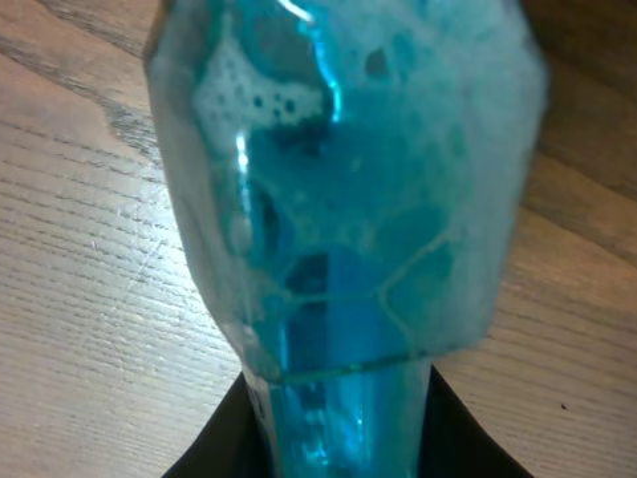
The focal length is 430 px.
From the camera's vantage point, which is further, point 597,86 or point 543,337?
point 543,337

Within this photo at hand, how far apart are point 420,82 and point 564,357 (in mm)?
100

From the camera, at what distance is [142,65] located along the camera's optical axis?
0.316ft

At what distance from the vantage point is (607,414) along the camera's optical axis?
0.144m

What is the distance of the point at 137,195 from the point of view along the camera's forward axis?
0.113m

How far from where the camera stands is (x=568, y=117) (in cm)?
9.7

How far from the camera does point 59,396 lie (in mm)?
156

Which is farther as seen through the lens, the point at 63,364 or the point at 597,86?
the point at 63,364

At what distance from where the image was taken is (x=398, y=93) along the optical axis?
0.275 ft

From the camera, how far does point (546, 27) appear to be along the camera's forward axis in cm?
8.9

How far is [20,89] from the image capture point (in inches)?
3.96

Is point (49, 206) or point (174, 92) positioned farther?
point (49, 206)

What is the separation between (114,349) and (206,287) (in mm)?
46

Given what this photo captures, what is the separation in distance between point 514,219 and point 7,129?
0.129 m

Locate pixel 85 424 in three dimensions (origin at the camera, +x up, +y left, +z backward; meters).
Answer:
(-0.070, 0.088, -0.163)

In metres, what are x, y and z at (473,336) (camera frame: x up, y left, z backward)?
(-0.030, -0.047, -0.130)

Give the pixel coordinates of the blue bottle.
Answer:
[341,199]

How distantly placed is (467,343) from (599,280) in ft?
0.132
